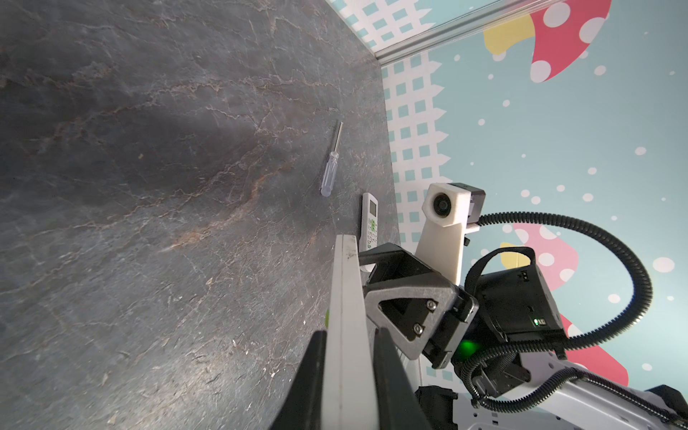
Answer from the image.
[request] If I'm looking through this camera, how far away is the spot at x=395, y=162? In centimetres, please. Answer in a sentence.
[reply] It's 74.9 centimetres away.
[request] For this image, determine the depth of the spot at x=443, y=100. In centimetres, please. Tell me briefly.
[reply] Somewhere near 66.6 centimetres.
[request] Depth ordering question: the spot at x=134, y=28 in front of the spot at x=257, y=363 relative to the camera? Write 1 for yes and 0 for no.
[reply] 1
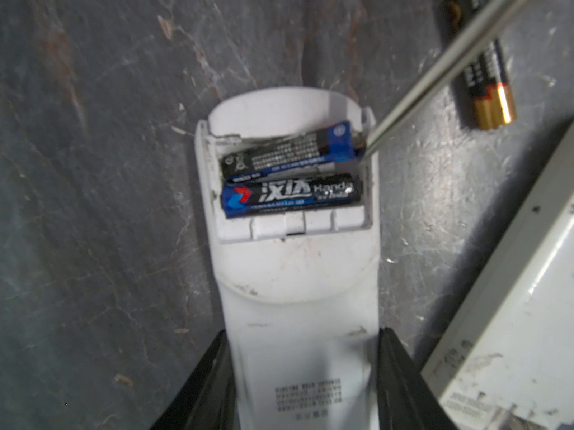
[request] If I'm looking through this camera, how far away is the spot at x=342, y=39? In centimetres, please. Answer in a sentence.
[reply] It's 7.8 centimetres away.
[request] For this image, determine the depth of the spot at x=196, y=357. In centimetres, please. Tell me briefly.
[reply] Somewhere near 11.5 centimetres.
